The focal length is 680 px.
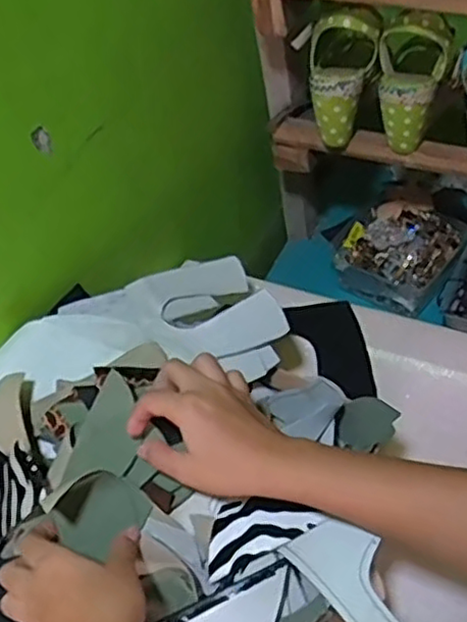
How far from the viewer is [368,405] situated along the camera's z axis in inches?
22.14

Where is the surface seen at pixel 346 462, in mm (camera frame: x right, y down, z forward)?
(77, 102, 447)

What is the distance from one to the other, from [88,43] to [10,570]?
0.485 m

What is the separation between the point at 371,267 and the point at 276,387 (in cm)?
37.6

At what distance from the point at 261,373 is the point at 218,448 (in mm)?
163

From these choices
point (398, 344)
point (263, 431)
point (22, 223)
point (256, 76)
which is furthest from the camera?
point (256, 76)

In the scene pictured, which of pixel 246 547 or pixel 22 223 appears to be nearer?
pixel 246 547

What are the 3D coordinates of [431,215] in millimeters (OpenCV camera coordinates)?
(296, -139, 989)

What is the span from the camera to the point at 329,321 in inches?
30.61

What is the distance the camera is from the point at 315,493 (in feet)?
1.448

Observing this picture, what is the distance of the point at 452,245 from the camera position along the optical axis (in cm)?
95.2

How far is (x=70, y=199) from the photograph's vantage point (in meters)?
0.688

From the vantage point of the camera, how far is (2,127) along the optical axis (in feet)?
1.980

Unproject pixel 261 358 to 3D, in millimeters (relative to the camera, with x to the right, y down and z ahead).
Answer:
(29, 46, 634)

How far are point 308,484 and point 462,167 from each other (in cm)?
49.8

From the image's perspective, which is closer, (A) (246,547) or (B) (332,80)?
(A) (246,547)

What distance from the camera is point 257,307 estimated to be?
25.62 inches

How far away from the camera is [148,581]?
51.3cm

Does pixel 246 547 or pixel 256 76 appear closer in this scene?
pixel 246 547

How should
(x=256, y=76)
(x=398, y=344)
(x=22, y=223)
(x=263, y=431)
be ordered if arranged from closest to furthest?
(x=263, y=431) → (x=22, y=223) → (x=398, y=344) → (x=256, y=76)

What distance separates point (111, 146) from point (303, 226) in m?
0.443

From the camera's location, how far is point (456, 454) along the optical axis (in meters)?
0.676

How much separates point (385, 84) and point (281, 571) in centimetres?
52.4
